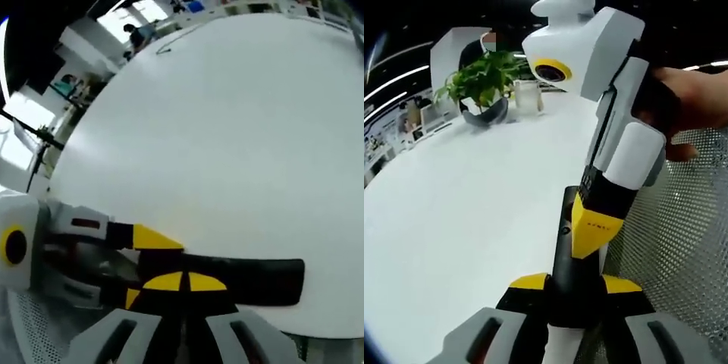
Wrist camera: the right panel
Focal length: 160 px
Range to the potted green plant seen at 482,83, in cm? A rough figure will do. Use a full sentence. The distance between the lens and the potted green plant seen at 482,83 is 48 cm.
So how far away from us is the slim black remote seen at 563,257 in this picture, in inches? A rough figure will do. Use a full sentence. The z-distance from the camera to the slim black remote seen at 563,257 is 4 in.
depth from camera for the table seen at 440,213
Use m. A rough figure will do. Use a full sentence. The table seen at 440,213 is at a depth of 0.21 m.
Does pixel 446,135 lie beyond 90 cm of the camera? Nope.
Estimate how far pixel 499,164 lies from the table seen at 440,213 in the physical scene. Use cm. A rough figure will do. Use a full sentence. Between the table seen at 440,213 and pixel 499,164, the distance is 14 cm.
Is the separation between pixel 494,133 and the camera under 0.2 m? Nope.
